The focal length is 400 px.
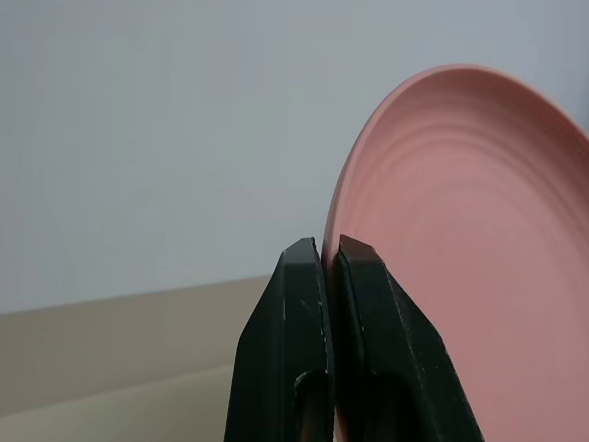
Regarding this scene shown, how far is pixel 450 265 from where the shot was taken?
14.5 centimetres

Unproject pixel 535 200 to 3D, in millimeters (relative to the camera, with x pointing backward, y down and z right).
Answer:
(-181, -10, 111)

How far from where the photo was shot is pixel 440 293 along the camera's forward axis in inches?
5.41

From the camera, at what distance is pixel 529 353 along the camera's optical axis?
15.3 centimetres

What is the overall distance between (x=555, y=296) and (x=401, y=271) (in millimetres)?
92

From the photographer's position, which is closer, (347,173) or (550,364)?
(347,173)

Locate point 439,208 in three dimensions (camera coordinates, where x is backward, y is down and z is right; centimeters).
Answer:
(-15.2, -0.5, 5.5)

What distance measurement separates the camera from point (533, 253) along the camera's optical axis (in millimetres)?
174

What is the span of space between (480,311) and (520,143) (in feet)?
0.276

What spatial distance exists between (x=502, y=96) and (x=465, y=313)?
0.307ft

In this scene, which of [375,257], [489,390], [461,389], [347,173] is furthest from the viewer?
[489,390]

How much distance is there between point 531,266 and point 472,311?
0.161 feet

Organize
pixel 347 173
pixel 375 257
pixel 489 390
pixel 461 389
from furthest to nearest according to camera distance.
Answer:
pixel 489 390, pixel 347 173, pixel 375 257, pixel 461 389

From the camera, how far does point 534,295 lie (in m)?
0.167

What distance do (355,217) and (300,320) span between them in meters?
0.059

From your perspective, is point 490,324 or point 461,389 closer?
point 461,389

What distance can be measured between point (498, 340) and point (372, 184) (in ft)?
0.252

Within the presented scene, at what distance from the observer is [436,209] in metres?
0.150

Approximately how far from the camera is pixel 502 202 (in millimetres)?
171

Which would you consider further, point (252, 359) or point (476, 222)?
point (476, 222)

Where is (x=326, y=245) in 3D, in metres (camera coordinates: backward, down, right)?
(-0.089, 0.005, 0.007)

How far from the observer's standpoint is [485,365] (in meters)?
0.138

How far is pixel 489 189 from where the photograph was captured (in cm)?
16.9
